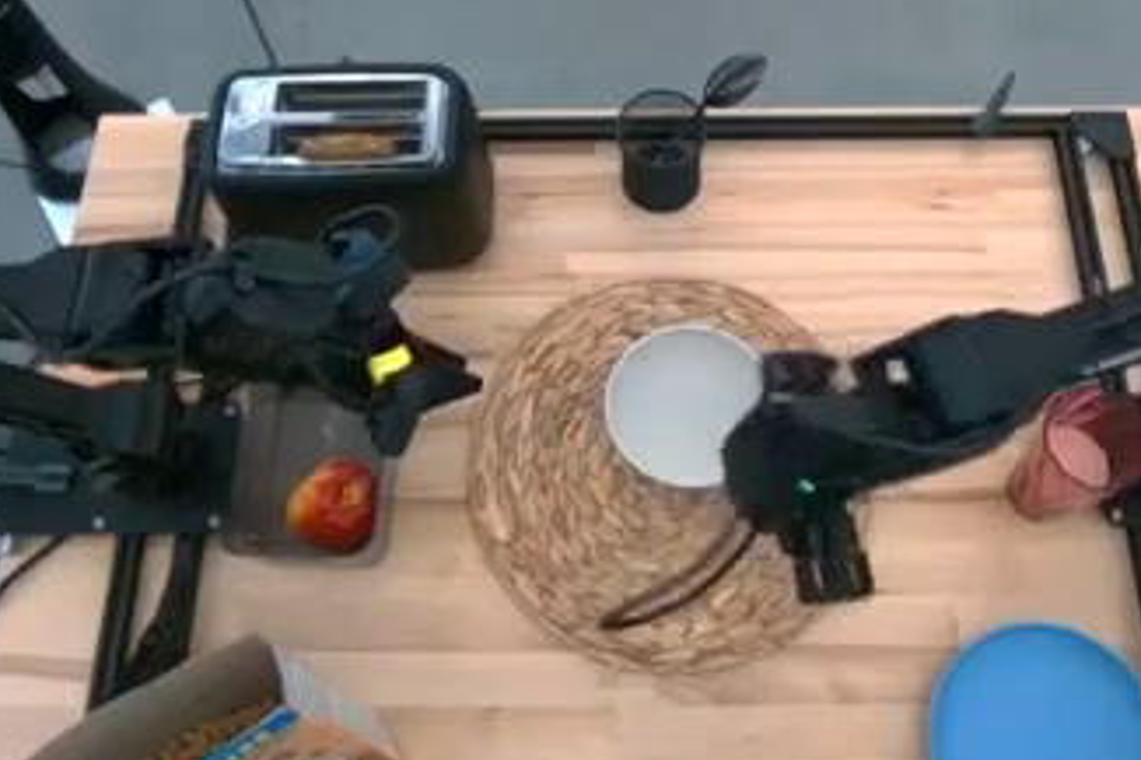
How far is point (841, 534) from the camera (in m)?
0.784
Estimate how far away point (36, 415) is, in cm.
84.9
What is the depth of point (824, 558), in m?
0.755
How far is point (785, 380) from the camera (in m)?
0.802
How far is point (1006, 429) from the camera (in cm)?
63.6
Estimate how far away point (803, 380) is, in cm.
80.8
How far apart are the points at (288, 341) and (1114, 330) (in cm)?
50.8
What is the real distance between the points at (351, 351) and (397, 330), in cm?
6.4
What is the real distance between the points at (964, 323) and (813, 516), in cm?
19.9
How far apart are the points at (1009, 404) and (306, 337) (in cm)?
44.1
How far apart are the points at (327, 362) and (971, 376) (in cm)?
41.1
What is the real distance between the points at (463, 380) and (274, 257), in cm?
18.7
